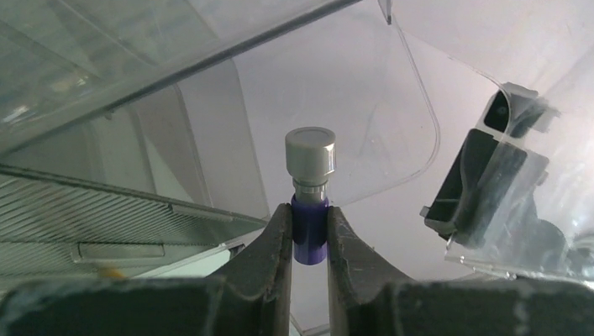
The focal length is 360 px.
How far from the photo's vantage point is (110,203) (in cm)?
14.5

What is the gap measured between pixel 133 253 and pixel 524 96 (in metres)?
0.340

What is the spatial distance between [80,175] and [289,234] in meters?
0.073

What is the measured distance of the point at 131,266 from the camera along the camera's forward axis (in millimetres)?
248

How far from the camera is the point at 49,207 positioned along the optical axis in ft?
0.423

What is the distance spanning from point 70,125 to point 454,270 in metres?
0.780

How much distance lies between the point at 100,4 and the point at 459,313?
26.6 cm

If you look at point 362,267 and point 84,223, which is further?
point 84,223

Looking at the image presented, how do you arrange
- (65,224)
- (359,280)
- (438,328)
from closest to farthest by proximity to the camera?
1. (438,328)
2. (359,280)
3. (65,224)

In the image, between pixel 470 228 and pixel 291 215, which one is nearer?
pixel 291 215

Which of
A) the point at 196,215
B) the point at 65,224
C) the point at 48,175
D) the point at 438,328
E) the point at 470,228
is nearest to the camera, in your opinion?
the point at 438,328

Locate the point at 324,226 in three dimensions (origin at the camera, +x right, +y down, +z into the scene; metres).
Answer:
(0.011, 0.022, 0.135)

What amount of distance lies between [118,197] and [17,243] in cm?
4.6

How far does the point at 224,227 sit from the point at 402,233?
50.2cm

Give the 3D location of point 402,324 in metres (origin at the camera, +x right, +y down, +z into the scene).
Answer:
(0.009, 0.014, 0.031)

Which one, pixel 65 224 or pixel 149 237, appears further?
pixel 149 237

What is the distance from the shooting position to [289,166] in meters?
0.125

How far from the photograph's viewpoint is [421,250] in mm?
697

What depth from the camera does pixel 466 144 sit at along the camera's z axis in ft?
1.051

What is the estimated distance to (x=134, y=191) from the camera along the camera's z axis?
15.1cm

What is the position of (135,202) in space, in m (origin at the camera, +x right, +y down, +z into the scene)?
(-0.067, 0.015, 0.154)

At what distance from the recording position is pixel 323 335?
0.748 metres

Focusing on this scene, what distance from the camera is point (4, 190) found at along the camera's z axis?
0.356ft
